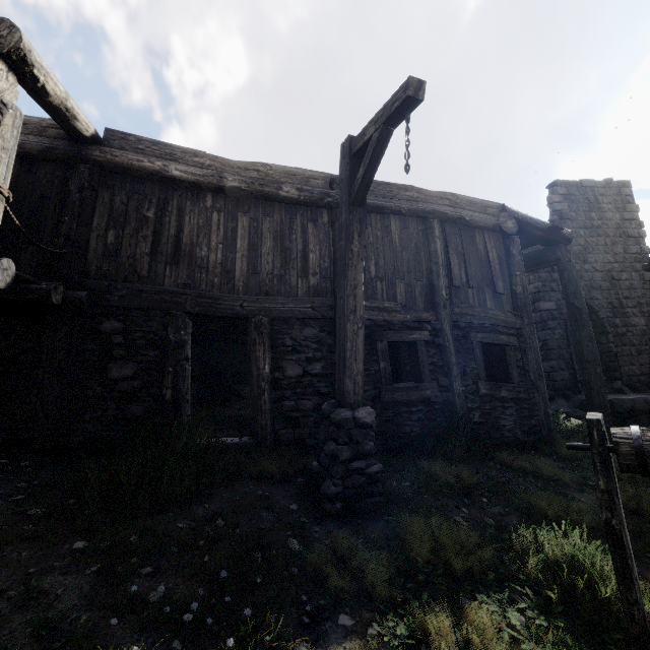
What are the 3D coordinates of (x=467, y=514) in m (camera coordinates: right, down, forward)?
(1.87, 2.48, 4.26)

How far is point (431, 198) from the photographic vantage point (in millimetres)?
7910

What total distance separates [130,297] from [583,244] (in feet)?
58.2

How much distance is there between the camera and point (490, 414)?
24.0 ft

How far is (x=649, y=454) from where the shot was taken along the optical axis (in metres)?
1.79

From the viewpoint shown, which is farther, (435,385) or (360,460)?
(435,385)

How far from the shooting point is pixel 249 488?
171 inches

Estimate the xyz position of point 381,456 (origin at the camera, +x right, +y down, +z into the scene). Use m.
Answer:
(1.01, 2.37, 5.85)

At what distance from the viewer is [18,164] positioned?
5.39 meters

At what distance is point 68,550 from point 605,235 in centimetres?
2018

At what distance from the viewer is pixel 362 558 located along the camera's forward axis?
2898 millimetres

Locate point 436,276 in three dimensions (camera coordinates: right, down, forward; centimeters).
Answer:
(256, -111, 747)

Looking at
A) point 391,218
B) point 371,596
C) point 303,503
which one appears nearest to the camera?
point 371,596

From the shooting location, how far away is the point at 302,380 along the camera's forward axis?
6.18 metres

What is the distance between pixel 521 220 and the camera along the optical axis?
8.52 metres

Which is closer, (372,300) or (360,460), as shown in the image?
(360,460)

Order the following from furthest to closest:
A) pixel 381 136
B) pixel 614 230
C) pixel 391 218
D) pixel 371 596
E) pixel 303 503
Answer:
1. pixel 614 230
2. pixel 391 218
3. pixel 303 503
4. pixel 381 136
5. pixel 371 596

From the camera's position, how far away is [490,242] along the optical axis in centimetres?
816

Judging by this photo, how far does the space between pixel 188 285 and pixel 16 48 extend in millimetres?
3412

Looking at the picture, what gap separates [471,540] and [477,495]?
1808mm

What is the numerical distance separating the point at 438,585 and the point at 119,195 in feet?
23.5

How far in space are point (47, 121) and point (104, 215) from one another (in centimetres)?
191

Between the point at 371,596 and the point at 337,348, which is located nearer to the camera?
the point at 371,596
